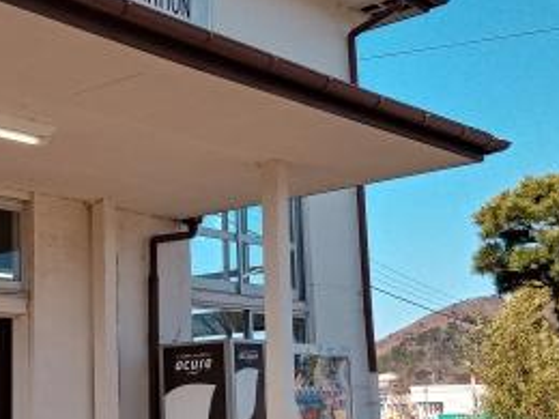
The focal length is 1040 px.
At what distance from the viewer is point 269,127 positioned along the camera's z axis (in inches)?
237

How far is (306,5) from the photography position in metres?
10.4

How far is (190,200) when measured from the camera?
780 cm

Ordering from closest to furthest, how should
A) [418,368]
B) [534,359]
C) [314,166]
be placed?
[314,166]
[534,359]
[418,368]

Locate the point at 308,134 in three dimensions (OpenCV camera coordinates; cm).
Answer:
(16, -44, 620)

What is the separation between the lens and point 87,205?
25.1ft

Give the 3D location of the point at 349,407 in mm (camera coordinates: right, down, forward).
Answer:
(534, 1541, 8189)

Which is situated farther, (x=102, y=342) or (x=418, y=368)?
(x=418, y=368)

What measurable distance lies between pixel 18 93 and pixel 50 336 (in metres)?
2.55

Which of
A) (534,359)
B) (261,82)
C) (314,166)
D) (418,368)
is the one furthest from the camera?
(418,368)

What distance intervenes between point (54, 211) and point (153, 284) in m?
1.07

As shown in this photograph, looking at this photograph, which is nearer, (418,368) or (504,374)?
(504,374)

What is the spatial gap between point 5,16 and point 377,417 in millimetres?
6866

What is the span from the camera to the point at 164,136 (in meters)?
6.07

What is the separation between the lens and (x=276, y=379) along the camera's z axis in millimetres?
6546

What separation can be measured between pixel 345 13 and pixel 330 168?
424 cm

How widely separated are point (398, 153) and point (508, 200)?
387 inches

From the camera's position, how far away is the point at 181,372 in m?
7.69

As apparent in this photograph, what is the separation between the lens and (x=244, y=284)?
9450mm

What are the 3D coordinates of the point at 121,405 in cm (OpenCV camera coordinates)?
(-118, 147, 769)

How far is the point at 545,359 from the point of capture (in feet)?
70.6

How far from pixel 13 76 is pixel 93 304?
2965 mm

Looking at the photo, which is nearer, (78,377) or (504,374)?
(78,377)
